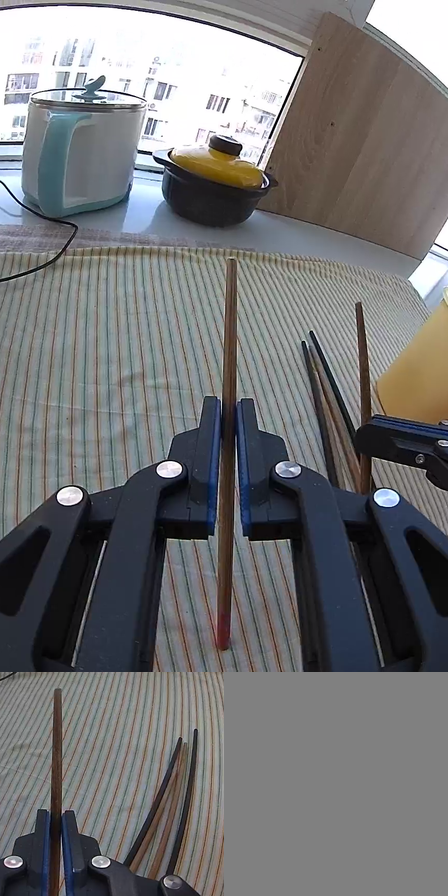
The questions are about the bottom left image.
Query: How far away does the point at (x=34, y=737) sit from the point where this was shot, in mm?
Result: 263 mm.
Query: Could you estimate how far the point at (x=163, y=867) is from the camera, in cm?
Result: Its depth is about 19.0 cm.
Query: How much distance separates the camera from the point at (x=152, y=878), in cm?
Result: Approximately 18.6 cm.
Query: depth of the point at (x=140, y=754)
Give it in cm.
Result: The camera is 24.3 cm from the point at (x=140, y=754).
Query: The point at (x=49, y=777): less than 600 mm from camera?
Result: Yep.
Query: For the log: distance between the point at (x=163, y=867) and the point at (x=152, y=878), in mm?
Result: Looks like 13 mm.
